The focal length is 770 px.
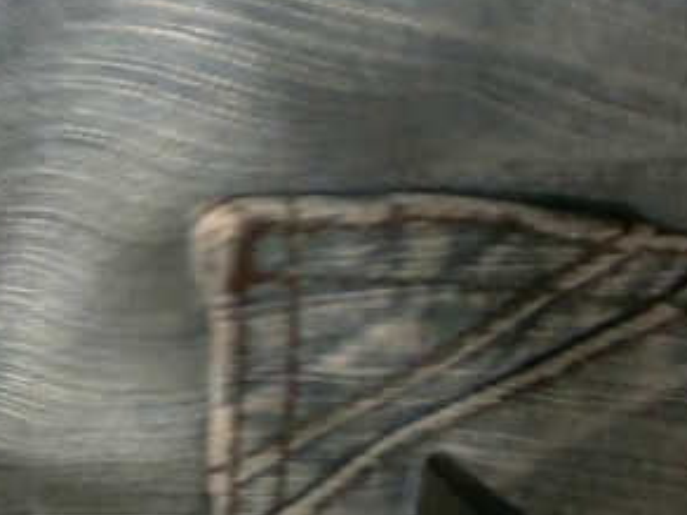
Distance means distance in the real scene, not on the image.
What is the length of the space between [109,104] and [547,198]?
55 mm

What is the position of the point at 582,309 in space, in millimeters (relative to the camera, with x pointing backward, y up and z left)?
(-107, -7, -30)

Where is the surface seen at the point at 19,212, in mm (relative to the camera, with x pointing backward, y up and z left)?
(-91, 6, 41)

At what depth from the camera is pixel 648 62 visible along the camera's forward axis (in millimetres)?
96

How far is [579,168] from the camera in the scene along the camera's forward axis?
0.099 metres

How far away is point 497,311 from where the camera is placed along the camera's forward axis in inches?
4.13

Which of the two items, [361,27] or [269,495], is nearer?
[361,27]

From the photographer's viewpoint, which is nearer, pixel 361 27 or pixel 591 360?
pixel 361 27

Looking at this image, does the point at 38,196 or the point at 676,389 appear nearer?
the point at 38,196

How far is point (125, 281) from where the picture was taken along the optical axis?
0.317 ft

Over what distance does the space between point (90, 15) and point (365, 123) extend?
0.035 metres

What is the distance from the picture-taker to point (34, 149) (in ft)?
0.289

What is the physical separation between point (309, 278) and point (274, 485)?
0.033m

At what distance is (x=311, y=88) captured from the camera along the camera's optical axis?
0.091 metres

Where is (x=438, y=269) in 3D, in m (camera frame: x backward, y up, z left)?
(-0.102, -0.001, -0.012)

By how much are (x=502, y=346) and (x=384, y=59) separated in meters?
0.042

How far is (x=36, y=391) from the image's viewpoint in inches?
3.97

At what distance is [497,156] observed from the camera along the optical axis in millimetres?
97

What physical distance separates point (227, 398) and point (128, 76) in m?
0.046

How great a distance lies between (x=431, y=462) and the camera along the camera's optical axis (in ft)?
0.313

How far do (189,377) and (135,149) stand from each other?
1.28 inches
